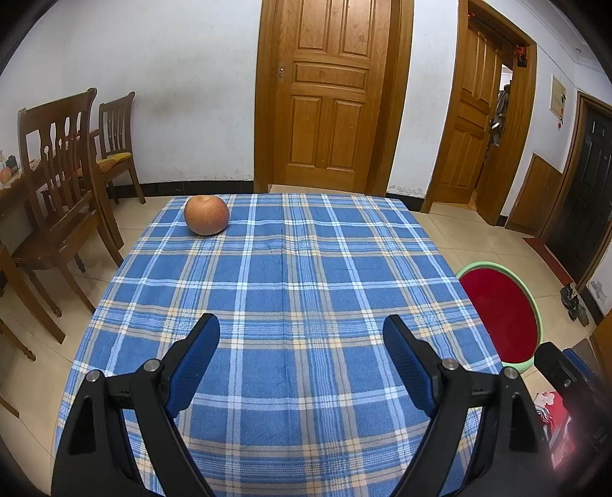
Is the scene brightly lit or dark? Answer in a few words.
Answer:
Brightly lit
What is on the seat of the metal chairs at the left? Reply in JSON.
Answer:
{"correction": "The chairs at the left look wooden, not metal", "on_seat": "something yellow on the farther chair's seat"}
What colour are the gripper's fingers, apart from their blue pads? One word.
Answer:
Black
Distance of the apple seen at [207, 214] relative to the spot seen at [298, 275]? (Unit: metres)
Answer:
Just about 0.17 m.
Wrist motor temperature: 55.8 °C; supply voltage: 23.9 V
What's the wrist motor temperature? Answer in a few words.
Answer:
55.8 °C
